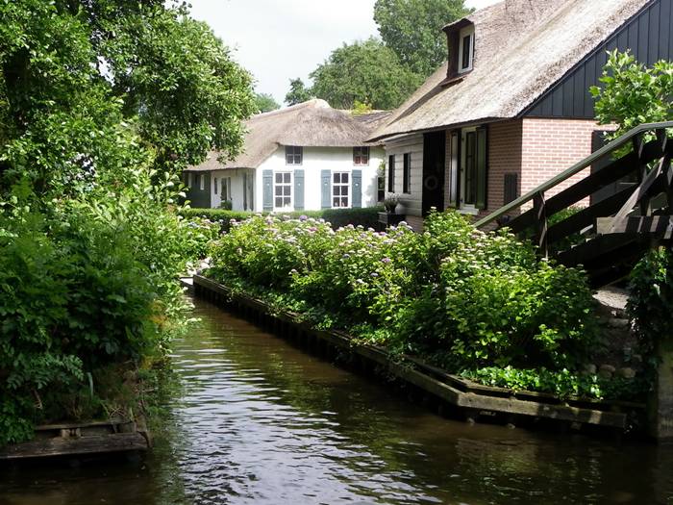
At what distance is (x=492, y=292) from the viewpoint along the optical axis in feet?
36.1

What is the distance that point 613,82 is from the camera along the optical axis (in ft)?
43.5

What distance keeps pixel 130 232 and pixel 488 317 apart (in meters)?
4.40

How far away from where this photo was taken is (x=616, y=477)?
8773 mm

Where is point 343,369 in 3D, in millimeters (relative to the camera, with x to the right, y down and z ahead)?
(116, 1884, 14352)

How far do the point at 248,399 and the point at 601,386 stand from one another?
4.63 metres

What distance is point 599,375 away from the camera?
424 inches

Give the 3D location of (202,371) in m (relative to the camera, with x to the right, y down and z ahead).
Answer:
(-2.11, 1.88, 14.05)

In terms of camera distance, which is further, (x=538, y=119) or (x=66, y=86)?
(x=538, y=119)

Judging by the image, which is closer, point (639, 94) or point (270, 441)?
point (270, 441)

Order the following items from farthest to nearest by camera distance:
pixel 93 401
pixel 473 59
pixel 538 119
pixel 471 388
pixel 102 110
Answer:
pixel 473 59, pixel 538 119, pixel 102 110, pixel 471 388, pixel 93 401

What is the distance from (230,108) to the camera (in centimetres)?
2180

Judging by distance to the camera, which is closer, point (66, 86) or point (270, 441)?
point (270, 441)

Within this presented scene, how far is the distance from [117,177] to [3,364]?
466 cm

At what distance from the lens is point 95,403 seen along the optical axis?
29.1 feet

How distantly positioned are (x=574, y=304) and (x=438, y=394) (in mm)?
1966

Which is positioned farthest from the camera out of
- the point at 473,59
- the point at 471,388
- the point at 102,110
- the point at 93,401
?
the point at 473,59

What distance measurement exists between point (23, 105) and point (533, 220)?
7.38m

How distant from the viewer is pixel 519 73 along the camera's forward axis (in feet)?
67.7

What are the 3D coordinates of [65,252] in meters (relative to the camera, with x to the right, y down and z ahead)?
(-2.70, 0.00, 8.93)

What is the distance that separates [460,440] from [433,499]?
2.08m

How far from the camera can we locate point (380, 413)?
11.5 m

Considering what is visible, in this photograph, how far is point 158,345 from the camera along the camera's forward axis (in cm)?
1094
